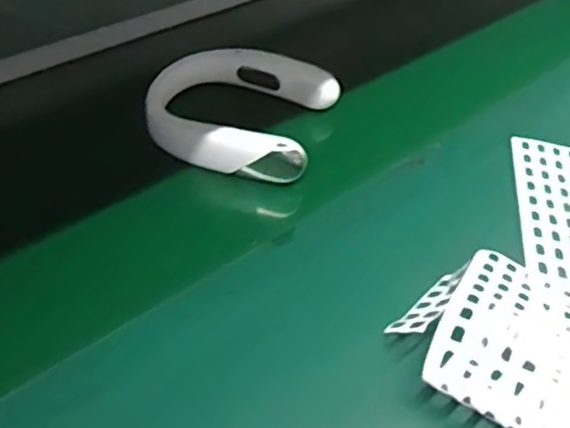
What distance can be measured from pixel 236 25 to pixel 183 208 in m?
1.016

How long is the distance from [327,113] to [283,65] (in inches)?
3.33

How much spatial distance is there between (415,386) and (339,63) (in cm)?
168.1

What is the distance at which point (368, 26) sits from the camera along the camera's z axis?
2050 mm

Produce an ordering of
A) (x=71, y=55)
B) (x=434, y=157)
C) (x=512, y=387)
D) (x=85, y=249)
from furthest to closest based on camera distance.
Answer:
(x=71, y=55) > (x=434, y=157) > (x=85, y=249) > (x=512, y=387)

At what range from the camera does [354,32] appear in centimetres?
206.3

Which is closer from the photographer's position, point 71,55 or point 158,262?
point 158,262

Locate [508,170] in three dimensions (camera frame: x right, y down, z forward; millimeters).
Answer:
(243, -51, 720)

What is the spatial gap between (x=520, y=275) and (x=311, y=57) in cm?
148.2

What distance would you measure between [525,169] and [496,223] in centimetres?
10.3

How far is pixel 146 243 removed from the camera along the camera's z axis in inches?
25.75

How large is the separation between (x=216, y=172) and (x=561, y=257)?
34.6 centimetres

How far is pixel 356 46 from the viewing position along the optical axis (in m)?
2.088

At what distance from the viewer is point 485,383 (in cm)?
51.0

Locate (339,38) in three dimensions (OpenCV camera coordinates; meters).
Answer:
(0.175, -0.563, 2.003)

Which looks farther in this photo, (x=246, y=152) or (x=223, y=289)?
(x=246, y=152)

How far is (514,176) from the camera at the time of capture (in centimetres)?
71.4

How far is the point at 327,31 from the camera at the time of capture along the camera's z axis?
193.0cm

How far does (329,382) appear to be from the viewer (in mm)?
560

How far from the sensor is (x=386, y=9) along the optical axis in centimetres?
201.8

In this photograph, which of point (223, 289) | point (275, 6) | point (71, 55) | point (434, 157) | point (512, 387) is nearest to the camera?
point (512, 387)

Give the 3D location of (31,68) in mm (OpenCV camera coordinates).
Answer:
(-336, -191, 803)

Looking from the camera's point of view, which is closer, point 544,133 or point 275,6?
point 544,133
